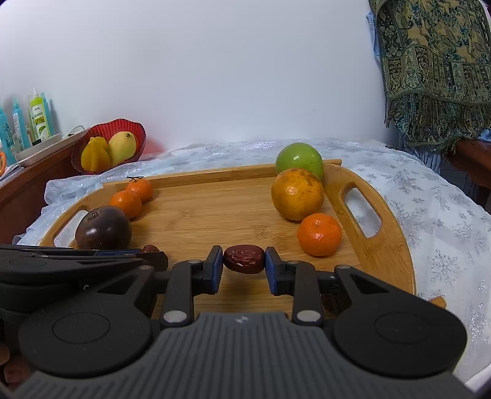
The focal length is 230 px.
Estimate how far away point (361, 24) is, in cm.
45.2
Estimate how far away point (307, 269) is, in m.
0.093
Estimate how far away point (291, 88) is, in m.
0.568
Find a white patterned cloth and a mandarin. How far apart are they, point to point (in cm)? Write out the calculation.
White patterned cloth: at (430, 199), depth ≈ 23.7 cm
Mandarin: at (319, 235), depth ≈ 16.8 cm
Offset across the image ≈ 20.0 cm
Depth offset = 23.7 - 16.8 = 6.9 cm
Straight-line distance = sqrt(offset across the image^2 + depth offset^2) = sqrt(20.0^2 + 6.9^2) = 21.2 cm
